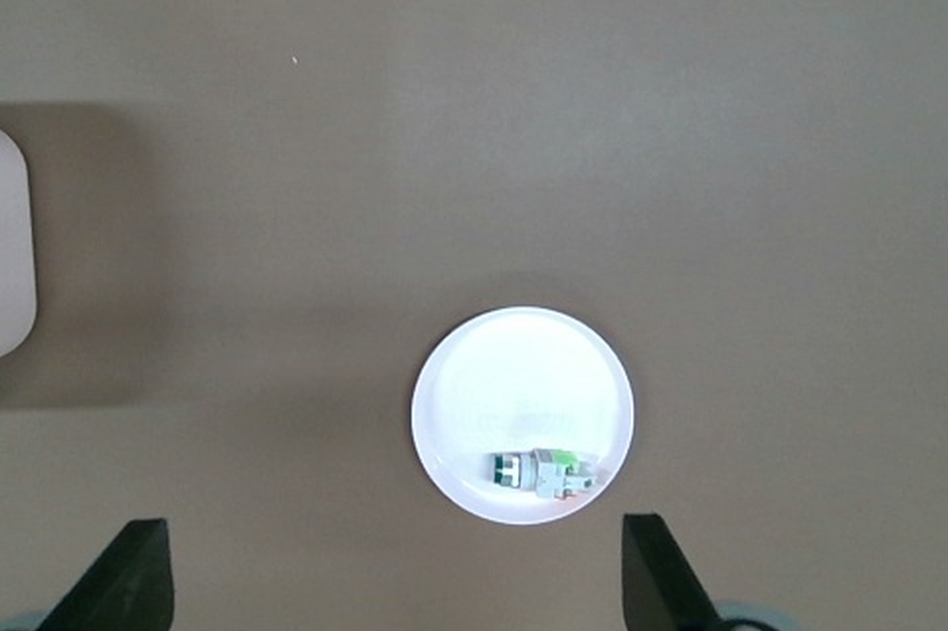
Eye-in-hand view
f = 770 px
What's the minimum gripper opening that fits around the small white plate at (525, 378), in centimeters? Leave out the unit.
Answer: 18.3
